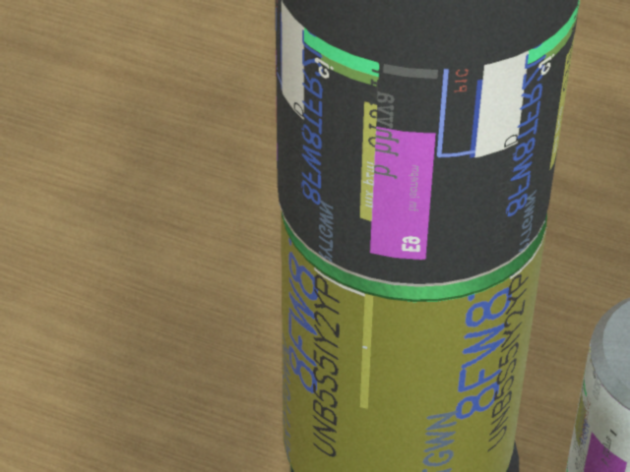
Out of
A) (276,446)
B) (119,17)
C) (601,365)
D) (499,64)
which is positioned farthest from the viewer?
(119,17)

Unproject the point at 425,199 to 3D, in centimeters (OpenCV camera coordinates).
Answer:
(2.7, -0.9, 39.9)

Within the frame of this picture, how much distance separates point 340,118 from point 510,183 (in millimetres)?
47

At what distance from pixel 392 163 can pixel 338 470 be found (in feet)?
0.431

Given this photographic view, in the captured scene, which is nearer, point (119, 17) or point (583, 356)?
point (583, 356)

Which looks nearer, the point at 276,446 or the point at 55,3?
the point at 276,446

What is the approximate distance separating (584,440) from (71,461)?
0.226 m

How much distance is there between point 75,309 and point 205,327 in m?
0.062

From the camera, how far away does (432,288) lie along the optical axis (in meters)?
0.429

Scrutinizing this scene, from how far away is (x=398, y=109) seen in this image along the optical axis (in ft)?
1.247

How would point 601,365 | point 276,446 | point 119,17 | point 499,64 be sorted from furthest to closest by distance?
point 119,17, point 276,446, point 601,365, point 499,64

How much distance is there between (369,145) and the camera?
0.390 metres

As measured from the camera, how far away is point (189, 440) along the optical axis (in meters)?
0.712

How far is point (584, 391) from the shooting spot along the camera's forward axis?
0.605 m

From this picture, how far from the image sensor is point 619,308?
60.3 centimetres

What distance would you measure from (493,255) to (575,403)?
324 millimetres

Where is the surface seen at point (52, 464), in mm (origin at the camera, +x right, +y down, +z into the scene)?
(-112, 98, 702)

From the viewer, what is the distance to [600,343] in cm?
59.1

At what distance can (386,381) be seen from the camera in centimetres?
45.3

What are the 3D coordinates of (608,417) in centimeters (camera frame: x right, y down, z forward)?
(10.5, 6.5, 58.7)

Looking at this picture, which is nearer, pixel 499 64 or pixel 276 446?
pixel 499 64

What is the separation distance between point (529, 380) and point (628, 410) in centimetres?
16.3

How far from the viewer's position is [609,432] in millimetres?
590
